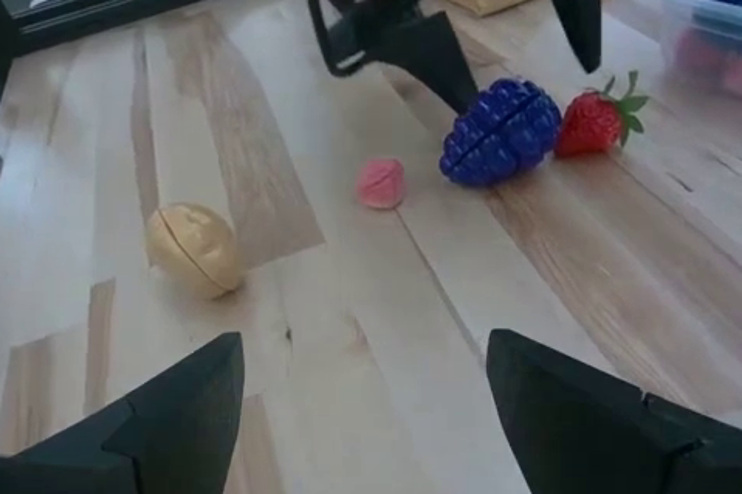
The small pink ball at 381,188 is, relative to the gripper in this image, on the right.
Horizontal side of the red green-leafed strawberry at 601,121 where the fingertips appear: left
